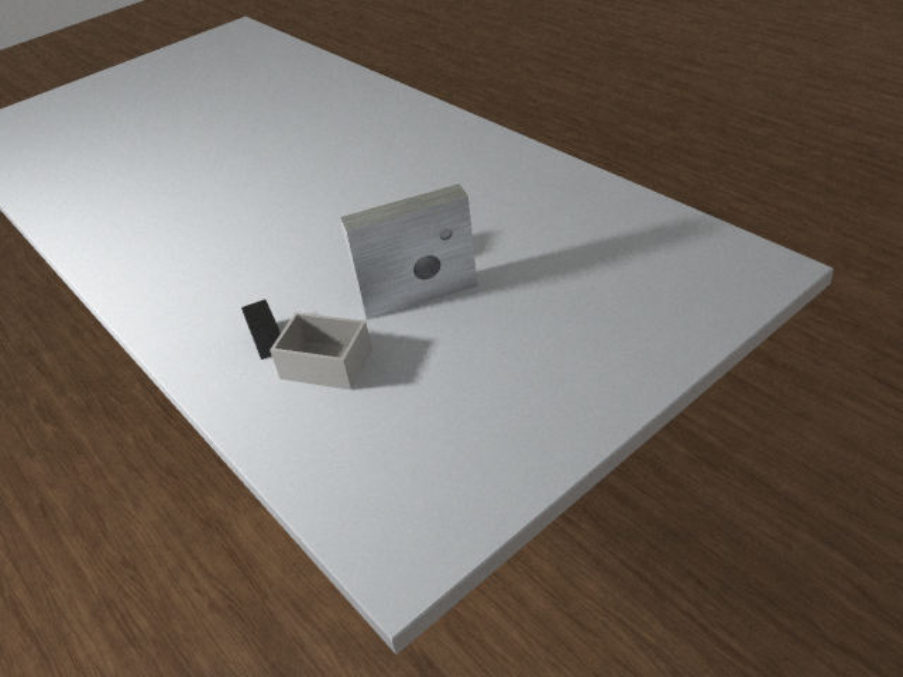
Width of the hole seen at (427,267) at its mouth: 4 centimetres
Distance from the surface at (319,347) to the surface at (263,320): 8 centimetres
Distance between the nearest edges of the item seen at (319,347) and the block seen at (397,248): 6 centimetres
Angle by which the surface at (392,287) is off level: 90 degrees
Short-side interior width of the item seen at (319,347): 7 centimetres
